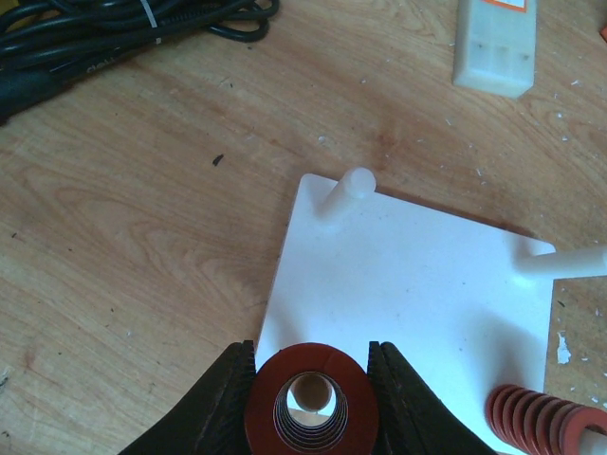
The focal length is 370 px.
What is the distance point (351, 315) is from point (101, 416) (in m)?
0.134

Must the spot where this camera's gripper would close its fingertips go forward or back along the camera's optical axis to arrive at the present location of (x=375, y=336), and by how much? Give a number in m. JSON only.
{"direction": "forward", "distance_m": 0.099}

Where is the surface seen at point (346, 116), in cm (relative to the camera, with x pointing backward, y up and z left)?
(-23.1, 7.2, -2.3)

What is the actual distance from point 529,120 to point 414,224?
0.125m

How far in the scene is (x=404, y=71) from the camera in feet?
0.799

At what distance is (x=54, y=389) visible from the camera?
0.179 m

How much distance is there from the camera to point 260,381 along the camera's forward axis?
8.4cm

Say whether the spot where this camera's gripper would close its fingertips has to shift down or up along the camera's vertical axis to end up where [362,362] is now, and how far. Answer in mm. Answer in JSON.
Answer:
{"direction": "down", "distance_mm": 34}

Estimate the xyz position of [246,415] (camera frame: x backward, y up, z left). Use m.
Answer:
(-0.081, -0.040, 0.014)

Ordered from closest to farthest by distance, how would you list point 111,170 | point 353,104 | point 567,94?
point 111,170
point 353,104
point 567,94

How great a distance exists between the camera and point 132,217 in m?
0.199

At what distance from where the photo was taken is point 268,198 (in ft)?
0.699

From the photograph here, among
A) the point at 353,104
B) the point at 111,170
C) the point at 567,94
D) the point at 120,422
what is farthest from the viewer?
the point at 567,94

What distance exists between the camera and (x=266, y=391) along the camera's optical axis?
0.272 ft

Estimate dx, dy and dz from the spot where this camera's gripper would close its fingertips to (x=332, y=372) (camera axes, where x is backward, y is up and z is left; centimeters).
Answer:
(1.0, 0.1, -0.4)

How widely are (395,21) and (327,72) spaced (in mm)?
65

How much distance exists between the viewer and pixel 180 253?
0.200 meters

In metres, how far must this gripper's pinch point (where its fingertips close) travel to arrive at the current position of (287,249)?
0.104

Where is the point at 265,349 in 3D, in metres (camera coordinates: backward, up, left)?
(-0.184, -0.058, 0.022)

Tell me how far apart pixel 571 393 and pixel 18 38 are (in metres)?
0.357

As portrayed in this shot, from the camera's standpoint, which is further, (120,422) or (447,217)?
(447,217)

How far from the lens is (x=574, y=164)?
25.2 cm

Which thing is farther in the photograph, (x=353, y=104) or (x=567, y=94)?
(x=567, y=94)

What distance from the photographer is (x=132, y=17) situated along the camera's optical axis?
19.0 centimetres

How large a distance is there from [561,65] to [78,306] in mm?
350

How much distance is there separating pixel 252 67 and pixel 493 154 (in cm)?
16.5

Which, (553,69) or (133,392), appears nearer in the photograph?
(133,392)
